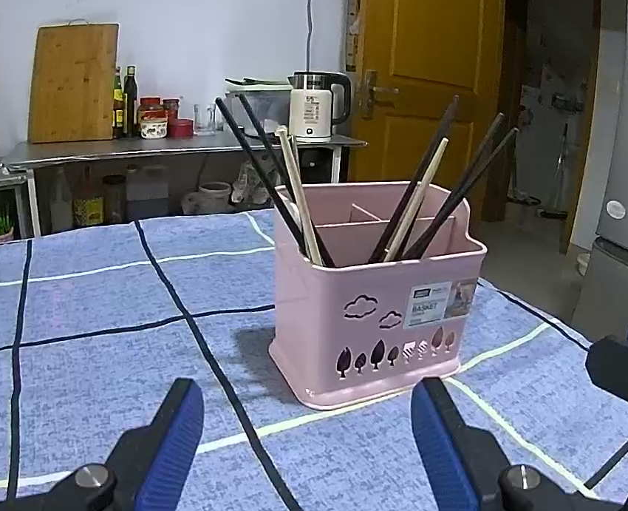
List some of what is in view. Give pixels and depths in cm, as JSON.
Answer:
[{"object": "pink utensil basket", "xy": [378, 316], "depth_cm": 30.3}, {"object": "blue checked tablecloth", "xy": [53, 353], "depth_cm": 33.4}]

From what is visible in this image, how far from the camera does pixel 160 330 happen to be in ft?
1.267

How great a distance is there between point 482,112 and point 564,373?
1.856 meters

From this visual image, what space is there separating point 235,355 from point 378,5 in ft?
5.078

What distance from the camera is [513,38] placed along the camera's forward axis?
304.2 cm

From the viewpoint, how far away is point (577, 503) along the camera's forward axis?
64 mm

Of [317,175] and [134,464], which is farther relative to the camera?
[317,175]

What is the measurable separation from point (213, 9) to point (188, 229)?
133.3 centimetres

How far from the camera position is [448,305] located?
0.331 meters

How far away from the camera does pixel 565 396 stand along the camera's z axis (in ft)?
1.075

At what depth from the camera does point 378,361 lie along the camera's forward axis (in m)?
0.323

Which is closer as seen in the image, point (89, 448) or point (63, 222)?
point (89, 448)

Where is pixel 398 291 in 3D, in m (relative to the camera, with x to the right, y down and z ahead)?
(0.057, 0.024, 0.301)

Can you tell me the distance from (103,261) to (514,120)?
3.485m

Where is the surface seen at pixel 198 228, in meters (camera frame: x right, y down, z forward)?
(-0.163, -0.039, 0.630)

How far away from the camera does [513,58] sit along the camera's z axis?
3.114m

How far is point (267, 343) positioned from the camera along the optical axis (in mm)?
385

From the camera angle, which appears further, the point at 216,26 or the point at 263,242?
the point at 216,26
